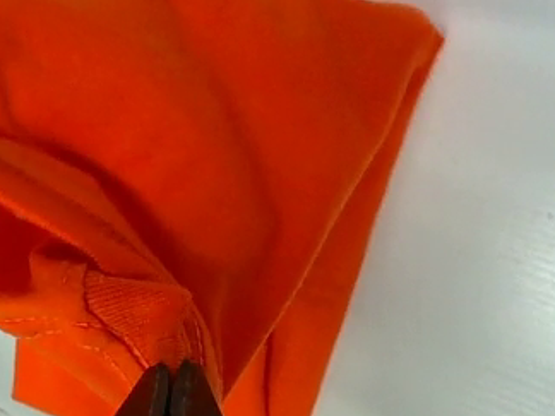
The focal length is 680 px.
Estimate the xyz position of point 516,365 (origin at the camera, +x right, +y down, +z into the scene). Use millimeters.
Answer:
(88, 59, 255)

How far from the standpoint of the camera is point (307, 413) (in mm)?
305

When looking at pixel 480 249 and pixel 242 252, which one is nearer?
pixel 242 252

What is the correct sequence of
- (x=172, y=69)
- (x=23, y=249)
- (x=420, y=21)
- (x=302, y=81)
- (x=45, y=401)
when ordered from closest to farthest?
1. (x=23, y=249)
2. (x=172, y=69)
3. (x=302, y=81)
4. (x=420, y=21)
5. (x=45, y=401)

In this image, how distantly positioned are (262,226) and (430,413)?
13.8 centimetres

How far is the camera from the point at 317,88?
0.675 feet

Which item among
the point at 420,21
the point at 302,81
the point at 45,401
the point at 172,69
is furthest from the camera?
the point at 45,401

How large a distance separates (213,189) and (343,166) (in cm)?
4.7

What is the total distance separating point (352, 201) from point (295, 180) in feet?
0.191

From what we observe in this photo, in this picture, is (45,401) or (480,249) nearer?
(480,249)

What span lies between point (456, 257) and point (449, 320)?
0.027m

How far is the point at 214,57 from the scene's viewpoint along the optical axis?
0.194 metres

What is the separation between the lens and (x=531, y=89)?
22.3 cm

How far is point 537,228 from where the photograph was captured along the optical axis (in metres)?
0.235

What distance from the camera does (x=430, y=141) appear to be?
0.243 metres

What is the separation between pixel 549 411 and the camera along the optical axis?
0.837 ft

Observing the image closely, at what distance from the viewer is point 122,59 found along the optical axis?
0.176 meters

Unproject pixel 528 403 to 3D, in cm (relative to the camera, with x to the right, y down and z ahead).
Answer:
(9.4, 7.4, 25.8)

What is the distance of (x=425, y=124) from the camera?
242 millimetres

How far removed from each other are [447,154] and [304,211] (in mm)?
68

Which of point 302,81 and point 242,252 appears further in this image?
point 302,81

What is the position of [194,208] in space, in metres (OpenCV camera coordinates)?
(-0.022, 0.000, 0.177)
